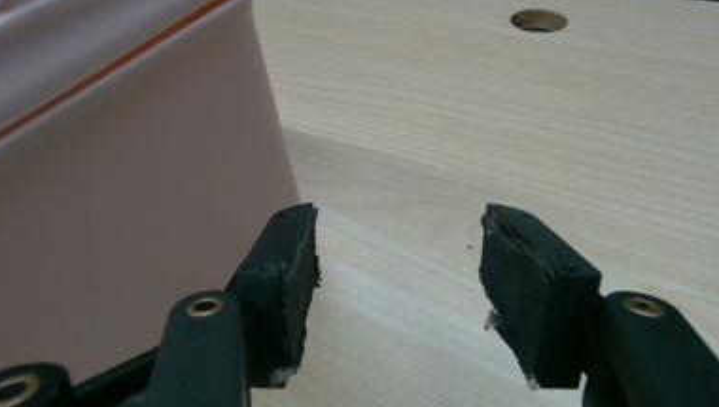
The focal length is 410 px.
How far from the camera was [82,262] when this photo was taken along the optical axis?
0.367 ft

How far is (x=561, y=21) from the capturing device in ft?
1.24

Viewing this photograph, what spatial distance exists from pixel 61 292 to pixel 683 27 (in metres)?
0.46

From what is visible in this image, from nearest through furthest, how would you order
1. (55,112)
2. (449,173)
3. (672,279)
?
(55,112) → (672,279) → (449,173)

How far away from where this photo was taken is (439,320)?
0.603ft

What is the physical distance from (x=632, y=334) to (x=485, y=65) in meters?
0.30

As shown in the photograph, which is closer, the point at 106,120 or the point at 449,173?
the point at 106,120

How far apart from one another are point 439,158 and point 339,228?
0.08 metres

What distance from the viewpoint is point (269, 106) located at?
0.514 feet

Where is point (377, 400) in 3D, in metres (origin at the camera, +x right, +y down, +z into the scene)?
(0.007, 0.079, 0.163)

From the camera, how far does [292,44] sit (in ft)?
1.25

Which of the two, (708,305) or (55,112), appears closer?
(55,112)

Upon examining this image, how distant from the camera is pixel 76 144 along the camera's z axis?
101mm

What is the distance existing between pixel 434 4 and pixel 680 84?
22.8 centimetres

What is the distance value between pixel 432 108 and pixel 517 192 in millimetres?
94

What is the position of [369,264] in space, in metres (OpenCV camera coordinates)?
(0.005, 0.031, 0.208)

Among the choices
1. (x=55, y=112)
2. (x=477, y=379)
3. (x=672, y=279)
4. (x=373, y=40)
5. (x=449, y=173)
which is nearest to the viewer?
(x=55, y=112)

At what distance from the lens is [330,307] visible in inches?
7.61

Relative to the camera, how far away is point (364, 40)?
374mm

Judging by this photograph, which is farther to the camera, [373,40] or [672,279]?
[373,40]

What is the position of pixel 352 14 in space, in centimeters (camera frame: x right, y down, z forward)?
(-0.6, -19.0, 41.5)

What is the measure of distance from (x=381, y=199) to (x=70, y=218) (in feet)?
0.52

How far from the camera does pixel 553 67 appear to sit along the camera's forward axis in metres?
0.32
